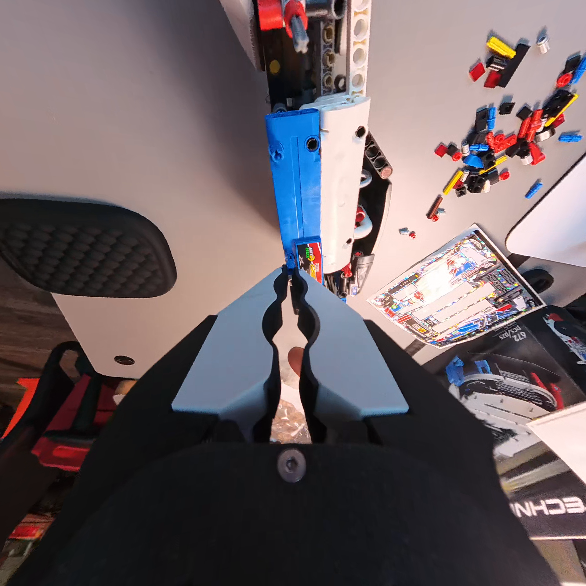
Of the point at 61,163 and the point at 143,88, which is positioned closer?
the point at 143,88

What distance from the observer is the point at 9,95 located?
193mm

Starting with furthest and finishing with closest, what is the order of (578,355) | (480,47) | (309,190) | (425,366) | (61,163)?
(425,366) → (578,355) → (61,163) → (480,47) → (309,190)

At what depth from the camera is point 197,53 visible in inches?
7.05

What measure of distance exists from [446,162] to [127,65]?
279 mm

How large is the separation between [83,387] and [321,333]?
46.32 inches

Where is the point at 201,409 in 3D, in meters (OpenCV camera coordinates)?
(-0.024, 0.030, 0.064)

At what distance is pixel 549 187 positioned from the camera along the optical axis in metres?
0.255

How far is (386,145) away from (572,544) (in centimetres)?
53.2

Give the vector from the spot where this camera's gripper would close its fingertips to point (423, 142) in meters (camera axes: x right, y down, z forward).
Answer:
(0.119, -0.123, 0.071)

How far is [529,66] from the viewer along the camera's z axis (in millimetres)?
188

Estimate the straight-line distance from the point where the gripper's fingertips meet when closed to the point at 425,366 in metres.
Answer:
0.485

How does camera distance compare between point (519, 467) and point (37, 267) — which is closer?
point (37, 267)

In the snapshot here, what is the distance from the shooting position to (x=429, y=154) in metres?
0.231

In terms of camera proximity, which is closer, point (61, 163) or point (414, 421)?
point (414, 421)

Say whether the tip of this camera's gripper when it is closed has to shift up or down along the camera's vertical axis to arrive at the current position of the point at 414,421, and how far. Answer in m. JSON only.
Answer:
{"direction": "down", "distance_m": 0.046}

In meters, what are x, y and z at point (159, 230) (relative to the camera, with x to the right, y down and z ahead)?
(-0.152, -0.071, 0.279)

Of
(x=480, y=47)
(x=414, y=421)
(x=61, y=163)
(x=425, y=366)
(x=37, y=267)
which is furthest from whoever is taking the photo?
(x=425, y=366)

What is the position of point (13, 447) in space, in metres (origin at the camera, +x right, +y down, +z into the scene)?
(-0.827, 0.458, 0.728)

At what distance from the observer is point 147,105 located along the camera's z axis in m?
0.199

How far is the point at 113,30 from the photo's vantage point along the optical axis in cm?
17.0

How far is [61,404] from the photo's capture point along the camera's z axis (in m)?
0.894

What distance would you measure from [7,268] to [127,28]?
1.619 meters

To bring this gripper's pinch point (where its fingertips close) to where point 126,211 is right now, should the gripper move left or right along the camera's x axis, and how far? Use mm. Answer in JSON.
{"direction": "left", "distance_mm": 176}

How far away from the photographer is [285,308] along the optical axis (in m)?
0.381

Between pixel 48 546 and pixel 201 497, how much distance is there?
0.026m

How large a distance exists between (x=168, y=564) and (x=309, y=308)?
3.04 inches
